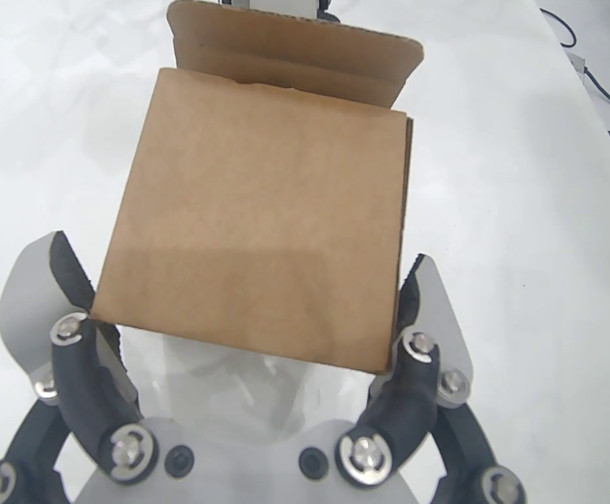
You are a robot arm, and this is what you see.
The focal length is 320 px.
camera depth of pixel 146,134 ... 93 mm.
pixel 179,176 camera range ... 91 mm.
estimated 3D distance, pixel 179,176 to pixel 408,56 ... 75 mm.
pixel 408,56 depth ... 91 mm.
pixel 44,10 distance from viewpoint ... 188 mm.
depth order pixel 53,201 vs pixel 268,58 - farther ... Pixel 53,201.
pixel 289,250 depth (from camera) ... 91 mm.
